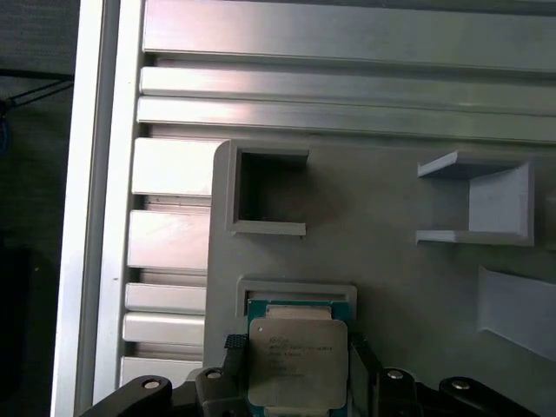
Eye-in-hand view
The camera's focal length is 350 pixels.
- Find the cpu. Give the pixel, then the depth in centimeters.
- (297, 360), 14.6 cm
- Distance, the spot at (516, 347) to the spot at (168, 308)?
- approx 18.3 cm
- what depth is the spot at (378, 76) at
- Close to 19.0 cm.
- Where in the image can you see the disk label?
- No disk label in view, so I can't say.
